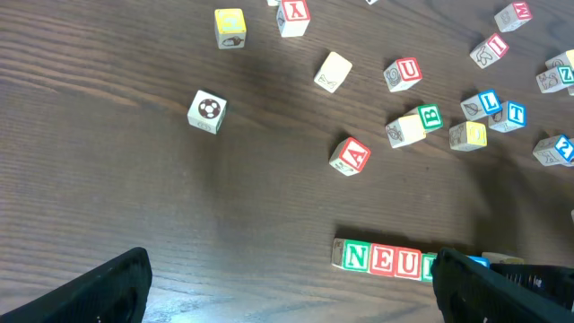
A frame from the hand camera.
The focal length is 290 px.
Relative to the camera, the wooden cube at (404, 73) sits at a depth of 35.7 centimeters.
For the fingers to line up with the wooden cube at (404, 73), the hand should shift 14.1 centimeters to the right.
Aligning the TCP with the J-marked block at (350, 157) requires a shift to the right.
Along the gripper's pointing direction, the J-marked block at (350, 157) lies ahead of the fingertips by 21.5 centimeters.
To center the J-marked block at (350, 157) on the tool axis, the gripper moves 6.7 centimeters to the right and 6.2 centimeters down.
